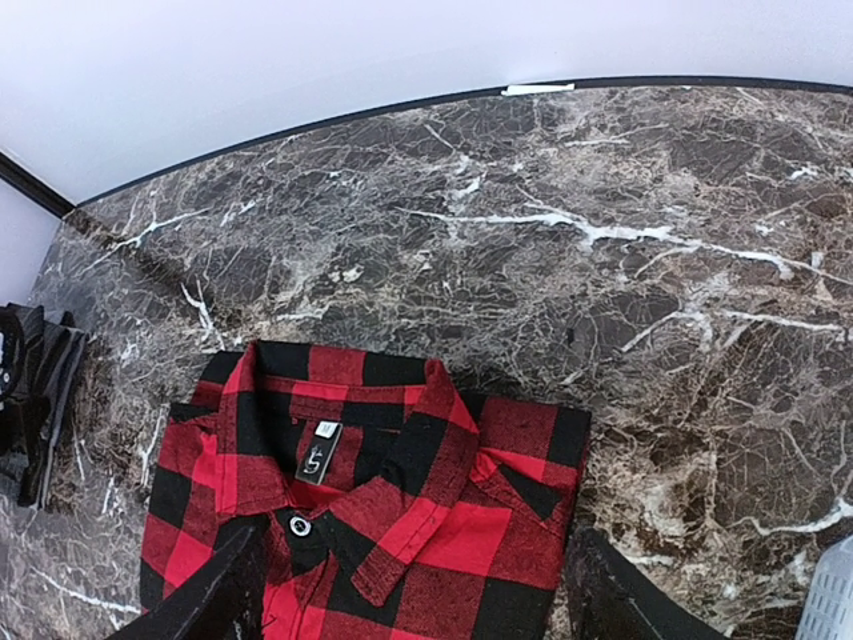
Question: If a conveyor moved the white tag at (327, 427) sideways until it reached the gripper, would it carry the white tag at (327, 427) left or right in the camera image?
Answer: right

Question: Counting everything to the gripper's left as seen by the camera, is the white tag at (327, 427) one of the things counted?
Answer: yes

